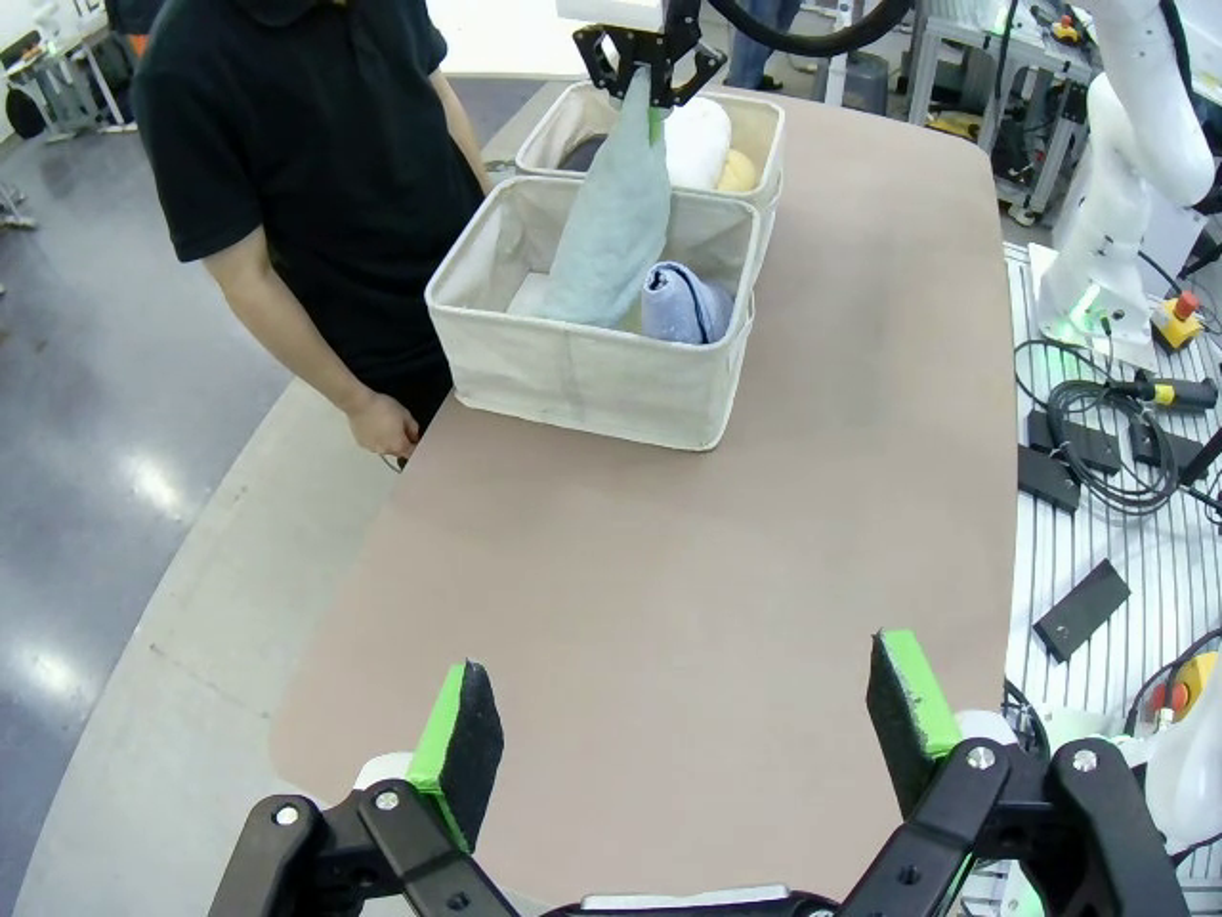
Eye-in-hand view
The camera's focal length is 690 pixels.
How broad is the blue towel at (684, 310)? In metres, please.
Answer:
0.059
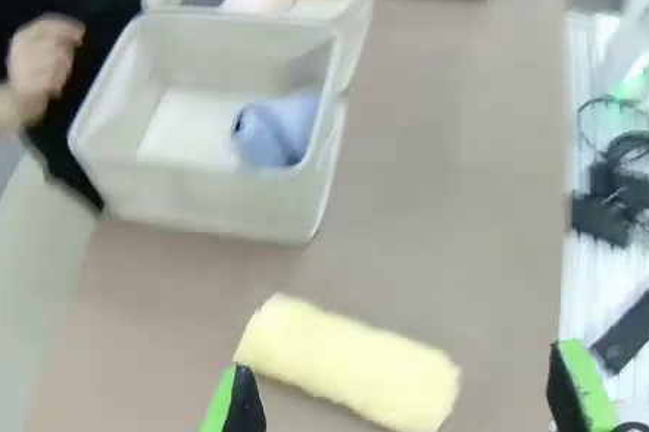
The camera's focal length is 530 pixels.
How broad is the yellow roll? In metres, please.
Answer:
0.083
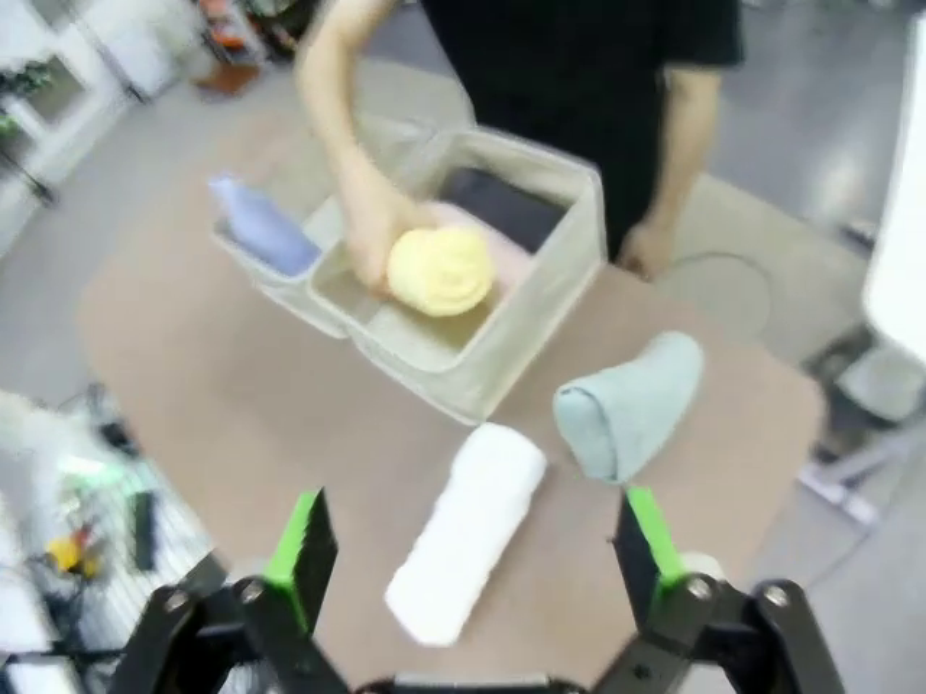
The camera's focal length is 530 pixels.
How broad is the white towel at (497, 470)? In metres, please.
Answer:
0.076
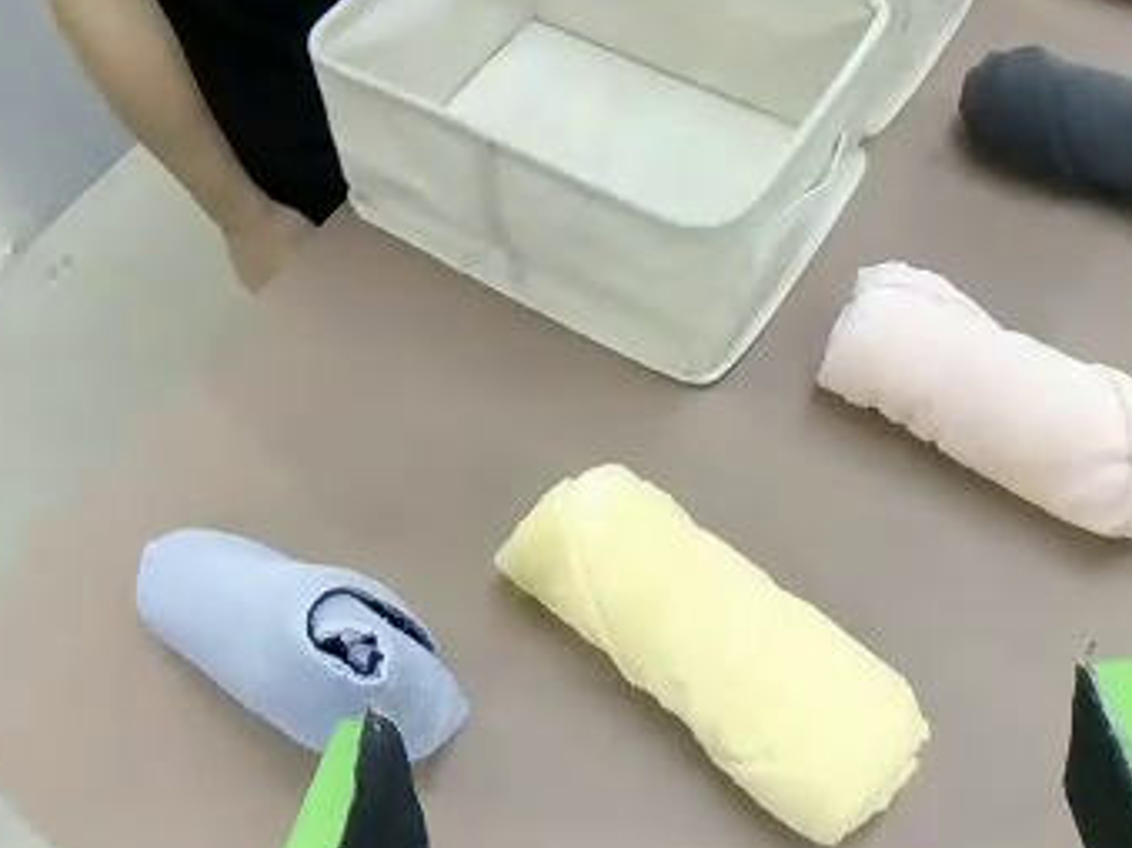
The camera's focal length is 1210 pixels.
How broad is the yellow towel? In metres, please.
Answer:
0.078
